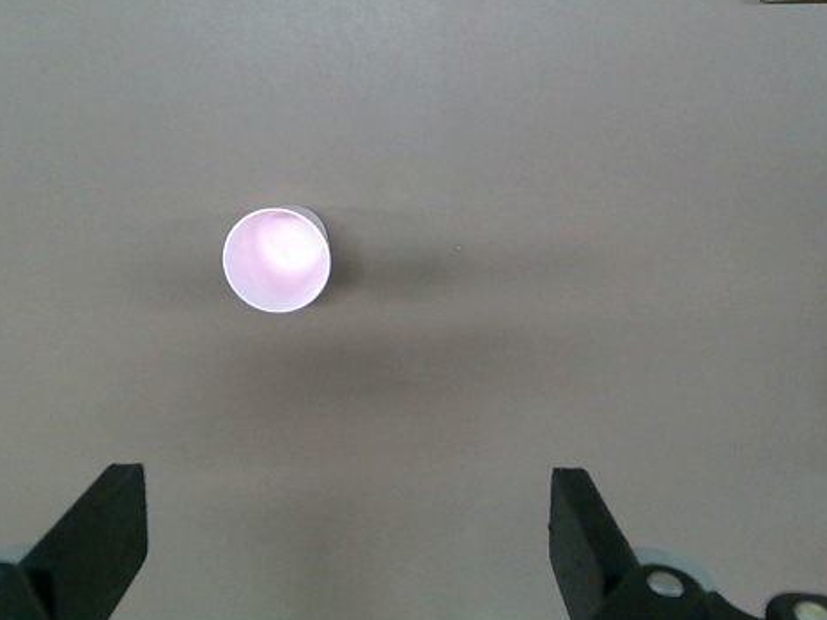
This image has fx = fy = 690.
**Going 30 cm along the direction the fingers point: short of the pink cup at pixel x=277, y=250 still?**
Yes.

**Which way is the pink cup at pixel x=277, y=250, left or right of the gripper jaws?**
left

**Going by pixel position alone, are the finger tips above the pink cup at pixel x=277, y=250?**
No.

